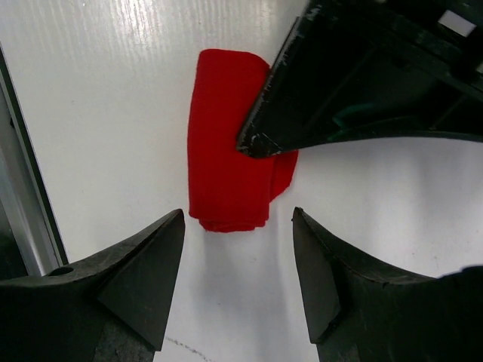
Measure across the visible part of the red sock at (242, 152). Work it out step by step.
Physical size ≈ 9.5 cm
Edge pixels: (242, 52), (242, 230)
Apparent size = 230 − 52 = 178 px
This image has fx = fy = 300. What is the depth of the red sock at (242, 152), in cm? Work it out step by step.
Distance from the camera = focal length × physical size ÷ apparent size = 300 × 9.5 ÷ 178 = 16.0 cm
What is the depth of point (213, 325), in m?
0.214
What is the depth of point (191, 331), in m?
0.214
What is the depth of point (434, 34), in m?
0.087
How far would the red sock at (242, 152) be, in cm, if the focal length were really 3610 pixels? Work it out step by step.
Distance from the camera = focal length × physical size ÷ apparent size = 3610 × 9.5 ÷ 178 = 192.7 cm
